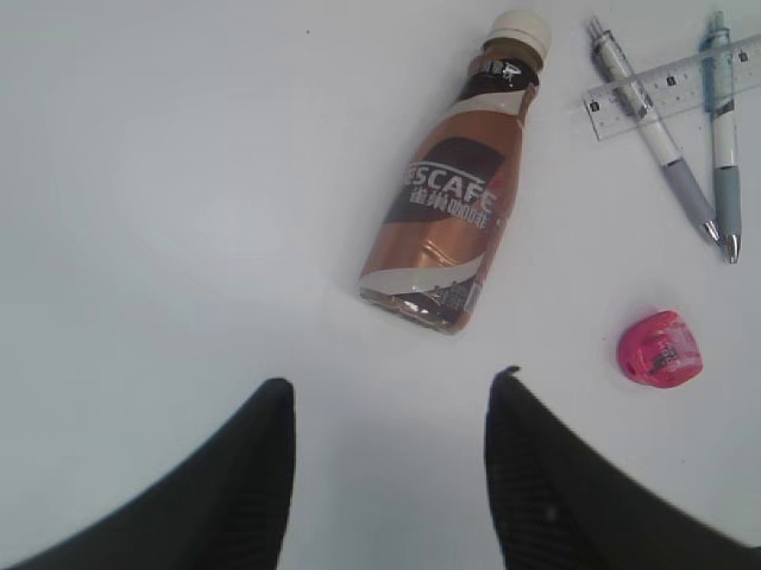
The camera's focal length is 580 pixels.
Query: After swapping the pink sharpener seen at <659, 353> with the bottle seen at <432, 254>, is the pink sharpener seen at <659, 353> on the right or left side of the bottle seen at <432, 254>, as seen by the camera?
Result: left
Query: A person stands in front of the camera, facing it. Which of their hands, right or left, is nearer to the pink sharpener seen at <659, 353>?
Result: left
